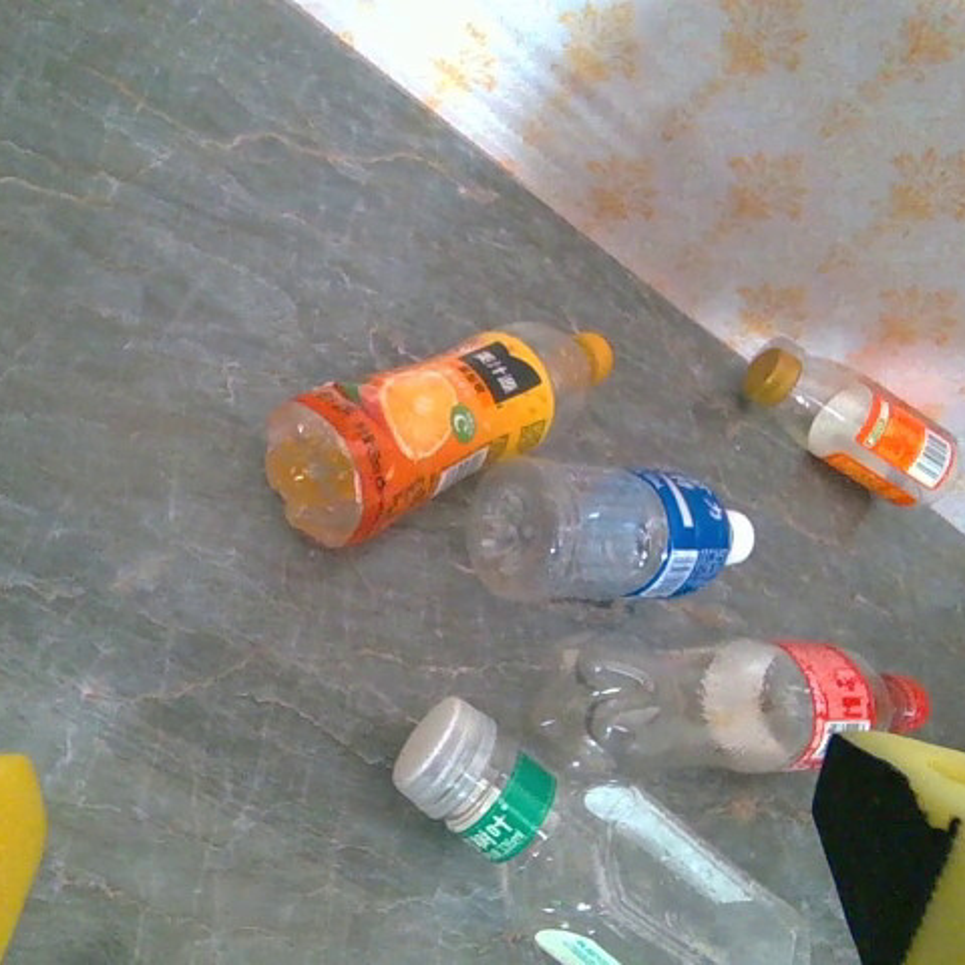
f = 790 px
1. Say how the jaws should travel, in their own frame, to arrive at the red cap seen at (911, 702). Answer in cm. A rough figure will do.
26 centimetres to the right, then 21 centimetres down, then 26 centimetres forward
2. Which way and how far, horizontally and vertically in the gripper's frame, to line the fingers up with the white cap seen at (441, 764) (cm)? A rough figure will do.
1 centimetre to the right, then 13 centimetres down
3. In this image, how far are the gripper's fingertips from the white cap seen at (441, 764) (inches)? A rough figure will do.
about 7 inches
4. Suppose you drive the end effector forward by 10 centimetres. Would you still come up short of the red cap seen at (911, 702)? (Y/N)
Y
